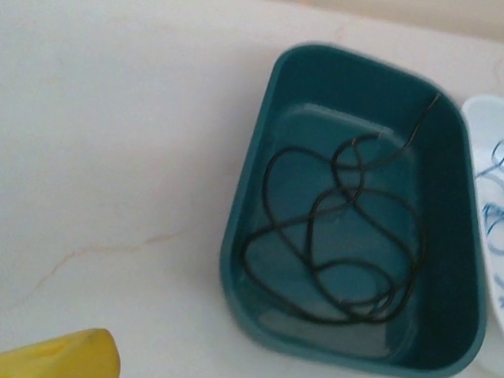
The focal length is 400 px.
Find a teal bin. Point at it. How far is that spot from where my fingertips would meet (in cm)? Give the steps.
Where the fingertips would meet: at (314, 348), depth ≈ 9.4 cm
Teal bin: at (386, 302), depth ≈ 29.2 cm
Forward = object depth - fingertip depth = 29.2 - 9.4 = 19.8 cm
Right of the fingertips ≈ 5.6 cm
Down from the fingertips ≈ 3.9 cm
Distance = √(forward² + right² + down²) = √(19.8² + 5.6² + 3.9²) = 20.9 cm
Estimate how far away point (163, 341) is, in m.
0.239
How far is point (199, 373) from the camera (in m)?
0.237
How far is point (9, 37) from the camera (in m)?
0.307
